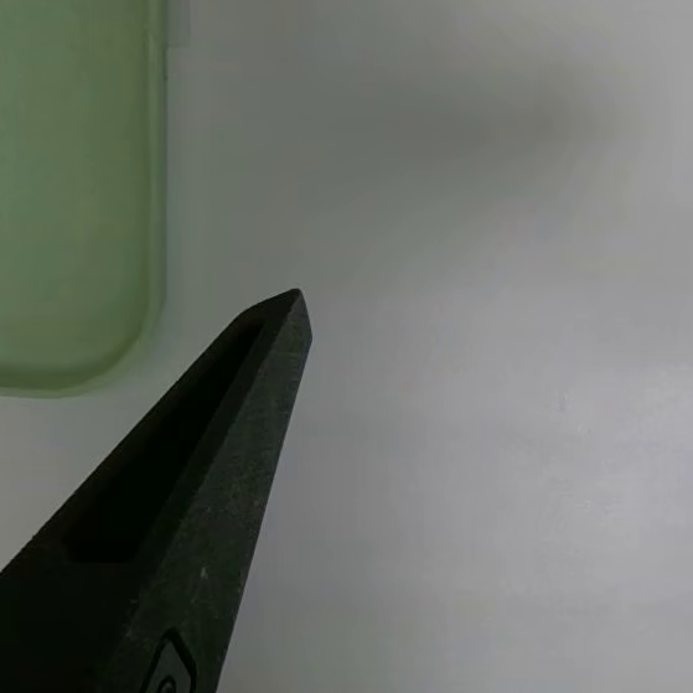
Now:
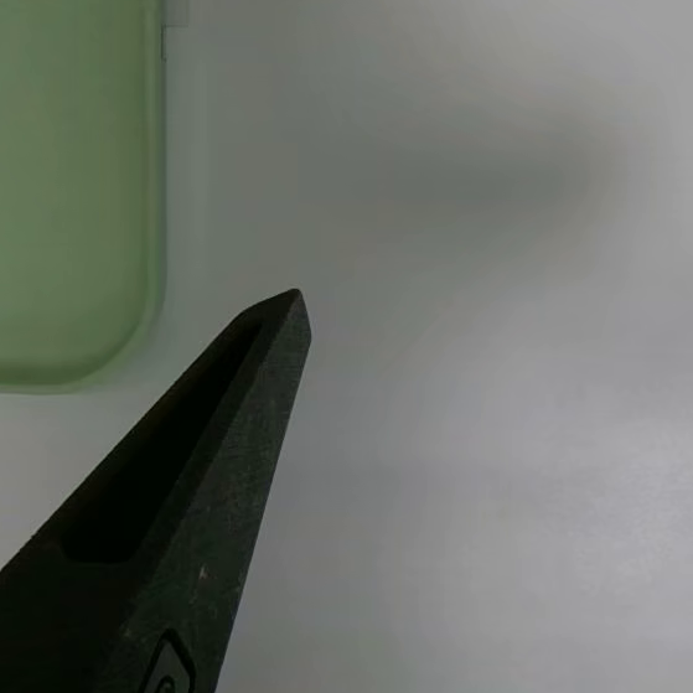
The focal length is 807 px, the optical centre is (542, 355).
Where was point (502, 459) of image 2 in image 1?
[487, 460]
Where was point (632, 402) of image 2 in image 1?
[611, 408]
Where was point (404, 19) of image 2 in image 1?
[399, 39]
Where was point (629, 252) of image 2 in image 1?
[611, 267]
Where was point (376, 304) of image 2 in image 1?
[369, 313]
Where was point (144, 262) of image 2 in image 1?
[146, 270]
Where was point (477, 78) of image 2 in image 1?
[469, 99]
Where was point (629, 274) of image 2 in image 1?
[610, 288]
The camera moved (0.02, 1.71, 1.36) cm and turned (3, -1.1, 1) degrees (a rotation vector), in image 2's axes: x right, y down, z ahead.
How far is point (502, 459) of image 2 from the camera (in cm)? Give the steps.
In image 1: (487, 460)
Lens distortion: small
Without the rotation = (487, 460) rotated by (-3, 1.1, -1) degrees = (504, 504)
Disparity in y = 504 − 459 = 45 px
Pixels from centre = 504 − 355 = 149 px
Depth = (focal length × move down − pixels from centre × move ahead) ÷ disparity = (807 × 1.71 − 149 × 1.36) ÷ 45 = (1379.97 − 202.64) ÷ 45 = 1177.33 ÷ 45 = 26.2 cm
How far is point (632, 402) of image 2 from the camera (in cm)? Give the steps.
In image 1: (611, 408)
Lens distortion: small
Without the rotation = (611, 408) rotated by (-3, 1.1, -1) degrees = (628, 449)
Disparity in y = 449 − 402 = 47 px
Pixels from centre = 449 − 355 = 94 px
Depth = (focal length × move down − pixels from centre × move ahead) ÷ disparity = (807 × 1.71 − 94 × 1.36) ÷ 47 = (1379.97 − 127.84) ÷ 47 = 1252.13 ÷ 47 = 26.6 cm
